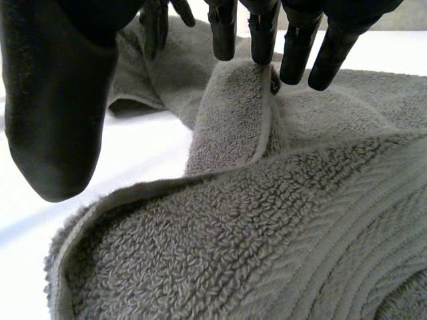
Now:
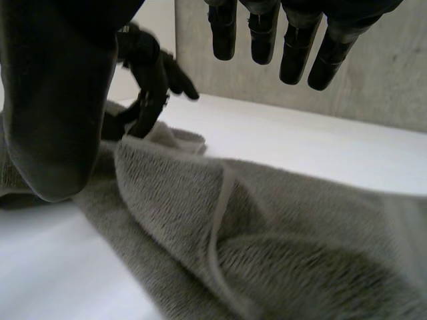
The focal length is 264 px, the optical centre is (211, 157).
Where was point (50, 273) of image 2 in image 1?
[157, 154]
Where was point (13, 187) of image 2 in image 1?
[120, 93]
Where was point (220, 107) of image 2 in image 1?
hidden
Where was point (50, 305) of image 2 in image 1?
[160, 172]
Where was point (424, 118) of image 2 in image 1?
out of view
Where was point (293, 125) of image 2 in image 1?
[397, 43]
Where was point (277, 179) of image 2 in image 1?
[379, 82]
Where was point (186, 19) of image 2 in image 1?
out of view
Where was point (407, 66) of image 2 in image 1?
out of view
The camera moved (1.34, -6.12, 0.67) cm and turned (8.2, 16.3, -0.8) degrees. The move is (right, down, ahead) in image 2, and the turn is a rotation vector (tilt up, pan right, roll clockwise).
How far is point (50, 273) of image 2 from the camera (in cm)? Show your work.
Match in image 1: (157, 154)
Lens distortion: small
Without the rotation = (157, 154) rotated by (-8.2, -16.3, 0.8) degrees = (70, 193)
Disparity in y = 193 - 273 = -80 px
Pixels from centre = 193 - 157 = 36 px
Depth = (focal length * move down - pixels from centre * move ahead) / disparity = (264 * (-6.12) - 36 * 0.67) / (-80) = (-1615.68 - 24.12) / (-80) = -1639.8 / (-80) = 20.5 cm
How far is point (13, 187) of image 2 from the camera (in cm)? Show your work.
Match in image 1: (120, 93)
Lens distortion: small
Without the rotation = (120, 93) rotated by (-8.2, -16.3, 0.8) degrees = (29, 123)
Disparity in y = 123 - 187 = -64 px
Pixels from centre = 123 - 157 = -34 px
Depth = (focal length * move down - pixels from centre * move ahead) / disparity = (264 * (-6.12) - (-34) * 0.67) / (-64) = (-1615.68 - (-22.78)) / (-64) = -1592.9 / (-64) = 24.9 cm
